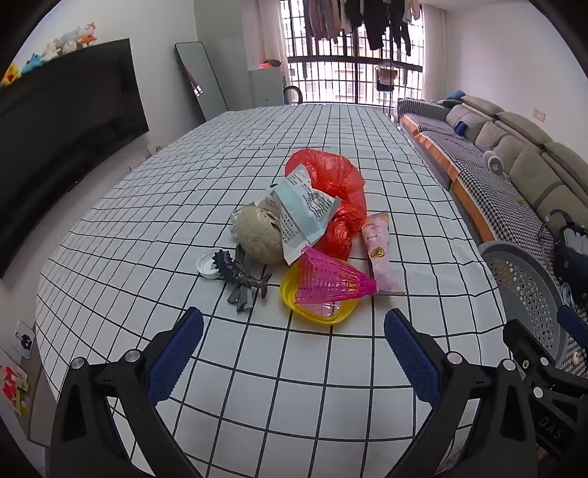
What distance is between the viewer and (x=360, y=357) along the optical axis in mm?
170

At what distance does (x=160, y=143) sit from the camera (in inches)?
57.63

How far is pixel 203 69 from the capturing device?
1.595 meters

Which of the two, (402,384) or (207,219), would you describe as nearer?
(402,384)

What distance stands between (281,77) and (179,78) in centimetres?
100.8

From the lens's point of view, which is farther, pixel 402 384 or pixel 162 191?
pixel 162 191

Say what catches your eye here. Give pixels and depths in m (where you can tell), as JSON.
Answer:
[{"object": "yellow lid", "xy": [316, 313], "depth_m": 0.203}, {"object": "dark toy", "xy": [239, 274], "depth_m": 0.216}, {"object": "pink mesh cone", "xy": [331, 279]}, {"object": "table", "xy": [221, 184], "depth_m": 0.399}, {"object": "pink packet", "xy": [380, 254], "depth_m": 0.205}, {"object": "red plastic bag", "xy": [333, 191]}]

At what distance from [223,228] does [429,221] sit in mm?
296

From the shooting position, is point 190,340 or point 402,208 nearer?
point 190,340

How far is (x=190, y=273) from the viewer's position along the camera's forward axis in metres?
0.250

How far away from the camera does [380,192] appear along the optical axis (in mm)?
343

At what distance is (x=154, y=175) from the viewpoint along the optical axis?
0.498 m

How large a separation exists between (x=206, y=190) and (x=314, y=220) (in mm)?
274

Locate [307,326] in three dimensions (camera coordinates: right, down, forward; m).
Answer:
(0.011, 0.073, 0.196)

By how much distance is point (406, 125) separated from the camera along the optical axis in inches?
77.51

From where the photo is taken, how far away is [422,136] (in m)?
1.568

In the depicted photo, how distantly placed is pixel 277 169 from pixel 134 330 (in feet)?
1.200

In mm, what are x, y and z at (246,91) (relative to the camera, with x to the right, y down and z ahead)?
(-504, -1608, 1901)
